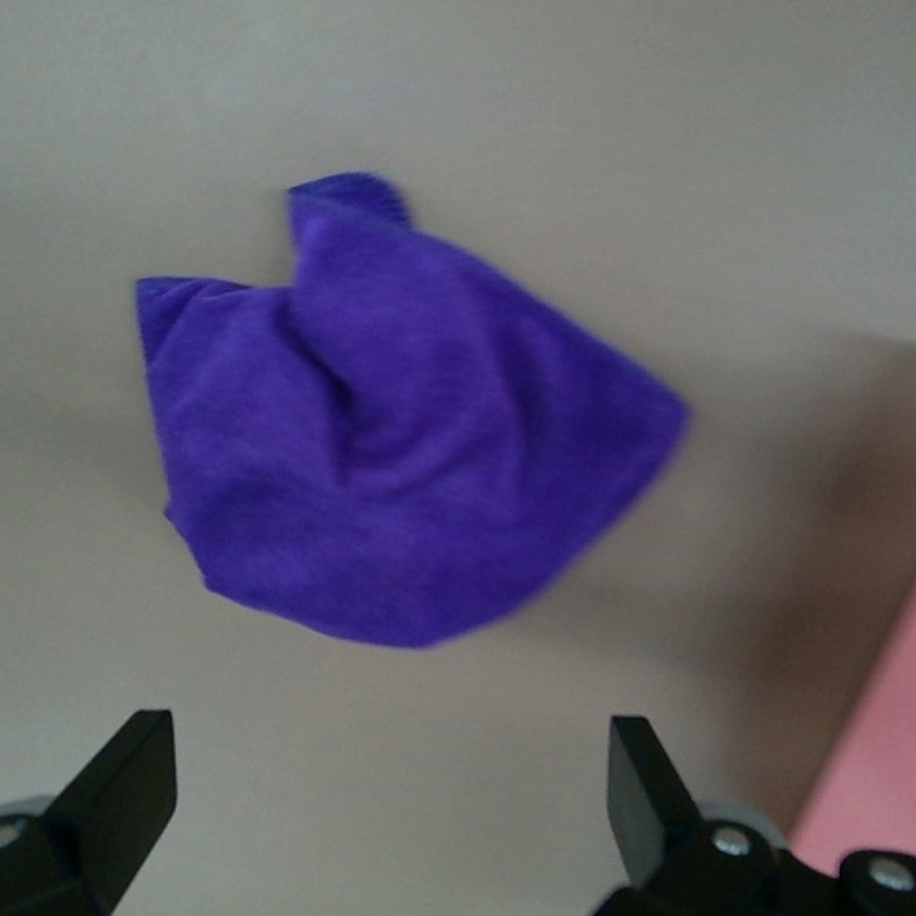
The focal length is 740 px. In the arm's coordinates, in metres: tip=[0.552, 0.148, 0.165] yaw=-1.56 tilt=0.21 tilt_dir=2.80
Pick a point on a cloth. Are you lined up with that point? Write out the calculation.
Cloth: pixel (386, 458)
Where the gripper would land: (442, 499)
Error right in the image ≈ -0.021 m
Error up in the image ≈ 0.020 m
Image right, in the arm's axes = (cos(yaw), sin(yaw)) = (cos(-1.56), sin(-1.56)) = (0.011, -1.000)
Image up, in the arm's axes = (-sin(yaw), cos(yaw)) = (1.000, 0.011)
Move = error right × image right + error up × image up = -0.021 × (0.011, -1.000) + 0.020 × (1.000, 0.011) = (0.020, 0.021) m
Target = tip + move = (0.552, 0.148) + (0.020, 0.021) = (0.572, 0.169) m
Distance to move = √(0.020² + 0.021²) = 0.029 m
Lined up (within 0.02 m)? 0.029 ≥ 0.02, so no
